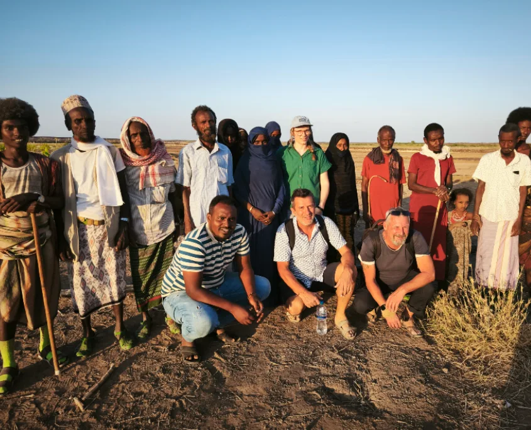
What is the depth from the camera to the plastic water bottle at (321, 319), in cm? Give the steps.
Opposite edges: (321, 300), (321, 335)
Actual size parallel to the image plane ≈ 39.0 cm
Size in pixels = 335 - 300 = 35 px
Focal length ≈ 390 px
Depth = focal length · actual size / size in pixels = 390 · 39.0 / 35 = 434.6 cm
